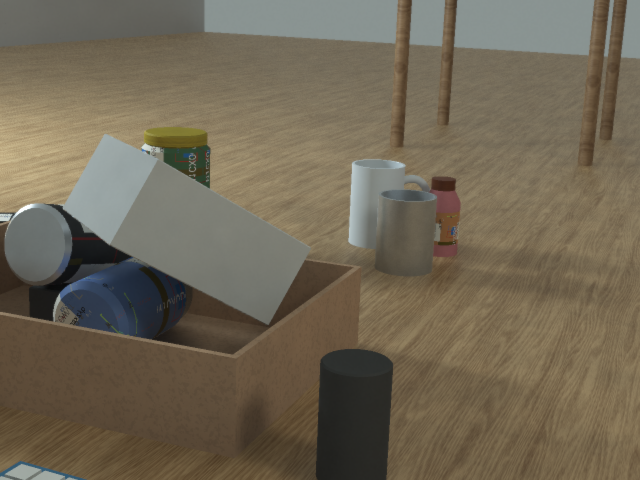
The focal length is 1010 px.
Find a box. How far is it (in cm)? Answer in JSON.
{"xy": [185, 229], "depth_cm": 78.3}
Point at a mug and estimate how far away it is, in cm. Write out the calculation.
Position in the image: (405, 232)
Edges: (376, 231), (434, 234)
Size in the image = √((434 − 376)² + (234 − 231)²) = 58 px
Real size ≈ 6.7 cm
Depth = focal length × real size / size in the image = 1010 × 6.7 / 58 = 116.7 cm
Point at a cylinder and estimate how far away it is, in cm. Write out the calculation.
Position in the image: (354, 415)
Edges: (318, 413), (389, 416)
Size in the image = √((389 − 318)² + (416 − 413)²) = 71 px
Real size ≈ 4.7 cm
Depth = focal length × real size / size in the image = 1010 × 4.7 / 71 = 66.9 cm
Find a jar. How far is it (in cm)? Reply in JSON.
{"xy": [125, 300], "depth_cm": 84.5}
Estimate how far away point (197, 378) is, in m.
0.71
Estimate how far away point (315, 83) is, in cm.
326.1
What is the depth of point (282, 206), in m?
1.50
